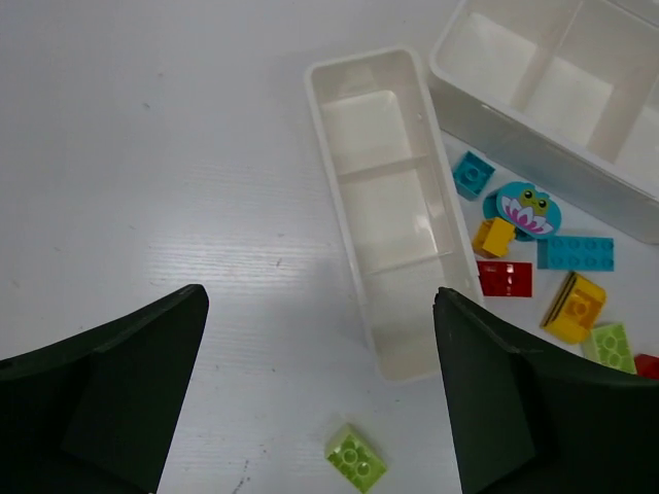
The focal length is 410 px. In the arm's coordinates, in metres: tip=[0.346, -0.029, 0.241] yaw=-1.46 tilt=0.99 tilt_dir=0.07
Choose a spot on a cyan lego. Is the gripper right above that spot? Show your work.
Cyan lego: at (559, 252)
Going straight down, the gripper lands at: (309, 295)
Error right in the image ≈ 0.230 m
Error up in the image ≈ 0.040 m
Image right, in the arm's axes = (cos(yaw), sin(yaw)) = (cos(-1.46), sin(-1.46)) = (0.111, -0.994)
Image up, in the arm's axes = (-sin(yaw), cos(yaw)) = (0.994, 0.111)
Move = error right × image right + error up × image up = 0.230 × (0.111, -0.994) + 0.040 × (0.994, 0.111) = (0.065, -0.224) m
New position = tip + move = (0.346, -0.029) + (0.065, -0.224) = (0.411, -0.253) m
Distance to move = √(0.065² + (-0.224)²) = 0.233 m
Lined up (within 0.02 m)? 0.233 ≥ 0.02, so no
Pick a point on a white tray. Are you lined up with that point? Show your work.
White tray: at (387, 169)
Going straight down, the gripper lands at: (309, 295)
Error right in the image ≈ 0.070 m
Error up in the image ≈ 0.116 m
Image right, in the arm's axes = (cos(yaw), sin(yaw)) = (cos(-1.46), sin(-1.46)) = (0.111, -0.994)
Image up, in the arm's axes = (-sin(yaw), cos(yaw)) = (0.994, 0.111)
Move = error right × image right + error up × image up = 0.070 × (0.111, -0.994) + 0.116 × (0.994, 0.111) = (0.123, -0.057) m
New position = tip + move = (0.346, -0.029) + (0.123, -0.057) = (0.469, -0.086) m
Distance to move = √(0.123² + (-0.057)²) = 0.136 m
Lined up (within 0.02 m)? 0.136 ≥ 0.02, so no
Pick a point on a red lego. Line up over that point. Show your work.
Red lego: at (505, 278)
Going straight down, the gripper lands at: (309, 295)
Error right in the image ≈ 0.176 m
Error up in the image ≈ 0.016 m
Image right, in the arm's axes = (cos(yaw), sin(yaw)) = (cos(-1.46), sin(-1.46)) = (0.111, -0.994)
Image up, in the arm's axes = (-sin(yaw), cos(yaw)) = (0.994, 0.111)
Move = error right × image right + error up × image up = 0.176 × (0.111, -0.994) + 0.016 × (0.994, 0.111) = (0.035, -0.173) m
New position = tip + move = (0.346, -0.029) + (0.035, -0.173) = (0.381, -0.202) m
Distance to move = √(0.035² + (-0.173)²) = 0.177 m
Lined up before moving (within 0.02 m)? 0.177 ≥ 0.02, so no
